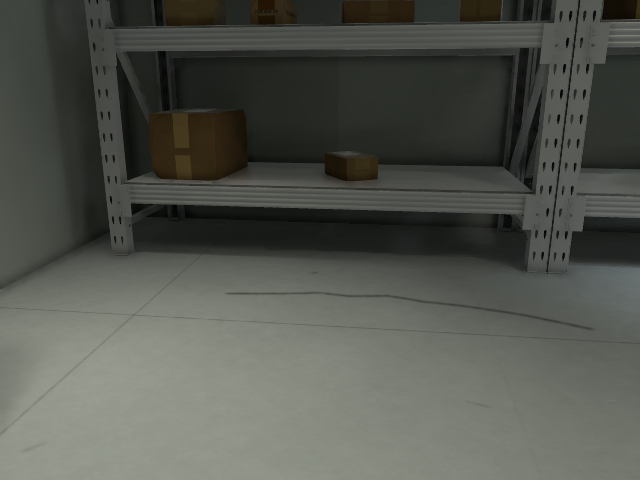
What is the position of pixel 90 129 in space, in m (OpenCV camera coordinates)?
(-0.764, -0.368, 1.835)

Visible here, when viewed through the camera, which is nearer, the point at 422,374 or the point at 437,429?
the point at 437,429

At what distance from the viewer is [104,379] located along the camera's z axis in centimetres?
100.4

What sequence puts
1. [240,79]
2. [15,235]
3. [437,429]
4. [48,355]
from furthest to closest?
[240,79]
[15,235]
[48,355]
[437,429]

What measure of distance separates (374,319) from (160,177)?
850 millimetres

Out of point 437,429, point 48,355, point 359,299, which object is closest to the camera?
point 437,429

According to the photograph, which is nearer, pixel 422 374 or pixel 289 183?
pixel 422 374

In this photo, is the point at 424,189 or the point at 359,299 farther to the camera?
the point at 424,189

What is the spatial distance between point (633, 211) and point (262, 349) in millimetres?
1067

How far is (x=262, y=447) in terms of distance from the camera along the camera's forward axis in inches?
32.19

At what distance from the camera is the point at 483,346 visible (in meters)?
1.127

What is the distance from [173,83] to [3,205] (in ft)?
2.637

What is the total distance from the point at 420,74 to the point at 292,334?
1.143 metres

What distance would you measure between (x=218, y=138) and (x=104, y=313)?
639mm

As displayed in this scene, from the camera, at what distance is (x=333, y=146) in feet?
6.635

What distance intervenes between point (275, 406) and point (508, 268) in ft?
3.066

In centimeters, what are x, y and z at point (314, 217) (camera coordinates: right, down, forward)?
(-2.1, -8.6, 210.7)

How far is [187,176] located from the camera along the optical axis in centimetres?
168.4

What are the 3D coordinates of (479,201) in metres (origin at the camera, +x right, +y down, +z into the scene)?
(0.442, -0.107, 1.526)

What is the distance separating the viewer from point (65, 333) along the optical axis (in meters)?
1.187

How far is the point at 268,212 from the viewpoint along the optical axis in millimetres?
2126

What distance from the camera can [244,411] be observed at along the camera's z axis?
2.974ft

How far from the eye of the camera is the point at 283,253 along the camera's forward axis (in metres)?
1.733
